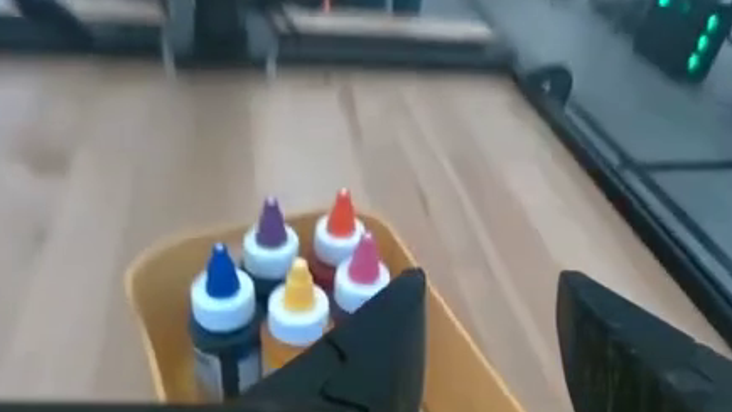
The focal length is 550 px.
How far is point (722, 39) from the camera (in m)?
3.28
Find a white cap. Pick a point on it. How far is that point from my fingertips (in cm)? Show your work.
Where the fingertips would meet: pixel (494, 306), depth ~ 10.9 cm
White cap: pixel (220, 313), depth ~ 23.9 cm
Ahead = object depth - fingertip depth = 23.9 - 10.9 = 13.0 cm
Right of the fingertips ~ -10.8 cm
Down from the fingertips ~ 2.5 cm
Straight-line distance = sqrt(ahead**2 + right**2 + down**2) = sqrt(13.0**2 + (-10.8)**2 + 2.5**2) = 17.1 cm
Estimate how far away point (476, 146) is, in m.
0.58
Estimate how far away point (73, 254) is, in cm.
36.4
